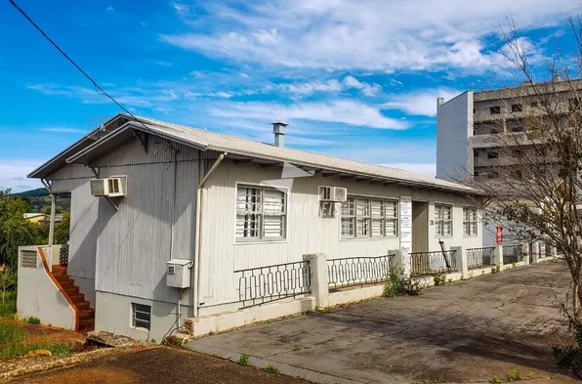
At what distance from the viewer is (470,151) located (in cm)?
4475

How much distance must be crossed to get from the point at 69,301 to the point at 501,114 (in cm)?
1123

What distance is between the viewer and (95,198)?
43.3ft

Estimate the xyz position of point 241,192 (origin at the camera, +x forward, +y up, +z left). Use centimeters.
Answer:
(977, 0, 100)

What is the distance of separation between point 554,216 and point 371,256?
26.3 feet

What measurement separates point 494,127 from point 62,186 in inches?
497

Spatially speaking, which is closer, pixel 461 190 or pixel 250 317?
pixel 250 317

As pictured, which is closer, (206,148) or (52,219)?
(206,148)

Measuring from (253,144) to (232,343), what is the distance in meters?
6.17

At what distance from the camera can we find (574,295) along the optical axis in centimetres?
652

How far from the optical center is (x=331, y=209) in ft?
39.9

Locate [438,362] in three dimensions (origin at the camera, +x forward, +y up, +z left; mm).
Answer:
(6455, -2283, -1987)

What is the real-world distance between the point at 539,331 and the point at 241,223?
18.9 ft

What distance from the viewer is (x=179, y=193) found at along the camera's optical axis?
923 cm

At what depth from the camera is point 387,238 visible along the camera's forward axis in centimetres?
1449

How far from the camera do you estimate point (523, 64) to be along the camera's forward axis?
6.28 meters

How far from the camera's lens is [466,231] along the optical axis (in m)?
19.4

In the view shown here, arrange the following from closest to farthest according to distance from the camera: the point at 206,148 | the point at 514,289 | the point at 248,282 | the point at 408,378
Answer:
1. the point at 408,378
2. the point at 206,148
3. the point at 248,282
4. the point at 514,289

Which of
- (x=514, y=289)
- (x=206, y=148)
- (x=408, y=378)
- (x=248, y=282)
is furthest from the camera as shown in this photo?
(x=514, y=289)

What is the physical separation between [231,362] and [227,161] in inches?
154

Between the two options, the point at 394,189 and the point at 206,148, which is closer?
the point at 206,148

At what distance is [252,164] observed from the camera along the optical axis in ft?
32.6

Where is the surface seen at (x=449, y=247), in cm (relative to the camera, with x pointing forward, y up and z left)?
(1761, -204, -581)
